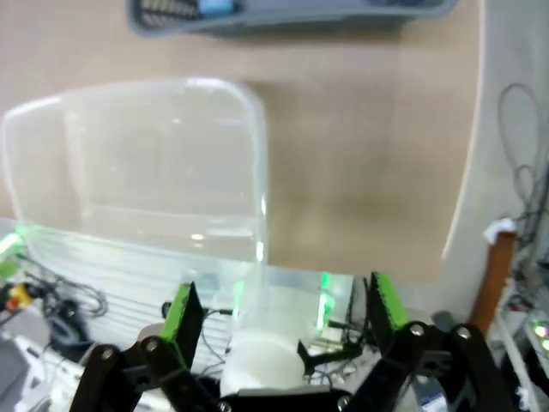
the point at (x=304, y=191) range from camera = 334 millimetres
shallower of the point at (x=491, y=248) and the point at (x=439, y=99) = the point at (x=439, y=99)
direct distance the point at (x=316, y=117)–the point at (x=491, y=248) = 1314 millimetres
camera range to the point at (x=503, y=143) = 989 millimetres
direct distance the point at (x=252, y=97)–the point at (x=439, y=99) = 191 millimetres
estimated 3D distance, the point at (x=304, y=191) to the point at (x=271, y=156) = 52 millimetres
the point at (x=252, y=97) depth value = 302 millimetres
